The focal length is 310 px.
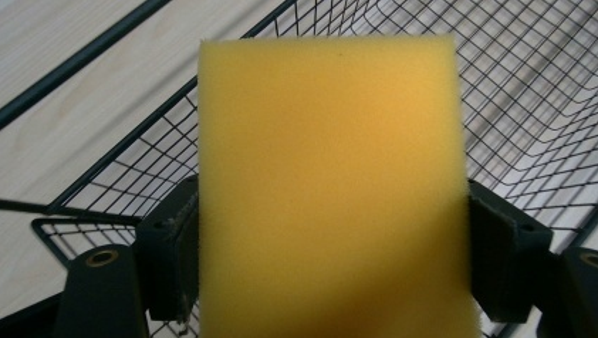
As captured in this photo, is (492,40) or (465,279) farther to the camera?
(492,40)

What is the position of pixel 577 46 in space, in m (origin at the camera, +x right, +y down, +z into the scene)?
(0.196, -0.086, 0.216)

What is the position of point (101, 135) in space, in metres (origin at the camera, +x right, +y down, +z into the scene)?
(-0.128, -0.022, 0.198)

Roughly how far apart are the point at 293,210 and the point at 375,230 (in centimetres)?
2.1

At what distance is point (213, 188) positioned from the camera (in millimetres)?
75

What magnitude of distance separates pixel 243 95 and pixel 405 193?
0.05 meters

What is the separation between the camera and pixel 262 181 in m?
0.07

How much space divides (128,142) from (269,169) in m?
0.08

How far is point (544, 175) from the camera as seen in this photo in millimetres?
196

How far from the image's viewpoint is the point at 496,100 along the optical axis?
20.7 centimetres

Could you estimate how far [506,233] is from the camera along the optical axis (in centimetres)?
6.8

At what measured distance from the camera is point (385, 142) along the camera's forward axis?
0.08 m

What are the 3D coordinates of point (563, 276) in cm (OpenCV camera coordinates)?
(5.3, 2.1, 6.1)

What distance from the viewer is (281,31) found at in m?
0.21

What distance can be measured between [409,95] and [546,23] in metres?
0.22

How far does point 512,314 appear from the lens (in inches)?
2.75

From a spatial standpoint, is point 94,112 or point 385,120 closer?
point 385,120

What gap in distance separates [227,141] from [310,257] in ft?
0.11

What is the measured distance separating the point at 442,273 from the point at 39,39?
11.01 inches

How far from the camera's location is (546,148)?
0.20 meters

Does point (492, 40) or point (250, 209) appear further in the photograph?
point (492, 40)
